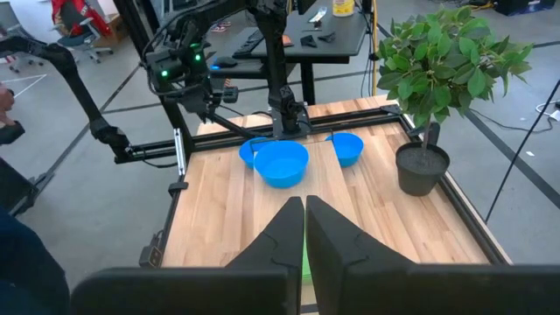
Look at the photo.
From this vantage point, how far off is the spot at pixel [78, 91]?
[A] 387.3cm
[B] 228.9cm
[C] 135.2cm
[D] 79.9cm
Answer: D
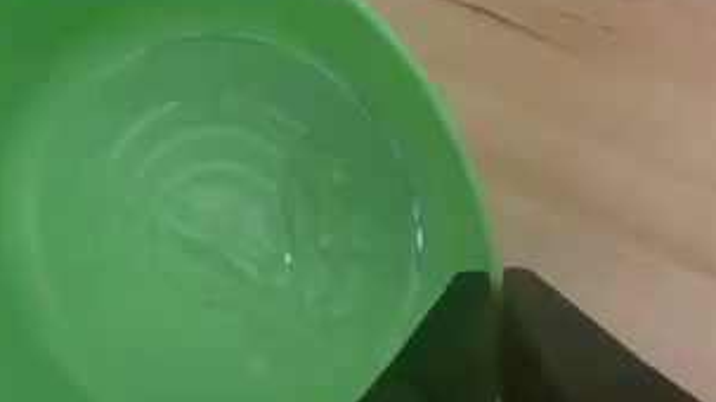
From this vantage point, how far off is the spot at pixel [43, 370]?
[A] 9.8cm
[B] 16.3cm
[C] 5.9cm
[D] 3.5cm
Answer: B
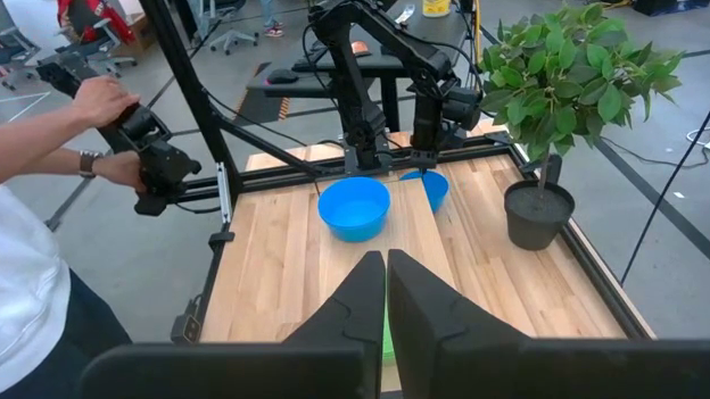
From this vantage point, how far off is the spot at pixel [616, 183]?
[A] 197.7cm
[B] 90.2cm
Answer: A
